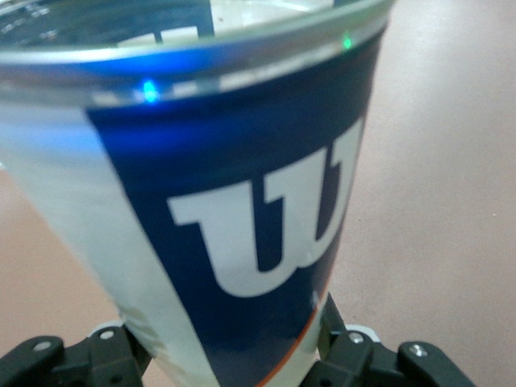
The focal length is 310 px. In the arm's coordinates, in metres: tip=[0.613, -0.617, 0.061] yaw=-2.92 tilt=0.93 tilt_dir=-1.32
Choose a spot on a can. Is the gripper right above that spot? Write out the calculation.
Can: at (242, 210)
Where the gripper would land: (250, 359)
Error right in the image ~ 0.013 m, ignoring height (the point only appears left of the landing spot because of the viewpoint)
Error up in the image ~ -0.041 m, ignoring height (the point only appears above the landing spot because of the viewpoint)
Image right, in the arm's axes = (cos(yaw), sin(yaw)) = (cos(-2.92), sin(-2.92)) = (-0.976, -0.220)
Image up, in the arm's axes = (-sin(yaw), cos(yaw)) = (0.220, -0.976)
Move = error right * image right + error up * image up = 0.013 * (-0.976, -0.220) + (-0.041) * (0.220, -0.976) = (-0.022, 0.037) m
Target = tip + move = (0.613, -0.617) + (-0.022, 0.037) = (0.591, -0.580) m
Length of the move = sqrt((-0.022)**2 + 0.037**2) = 0.043 m
Lined up (within 0.02 m)? 0.043 >= 0.02, so no
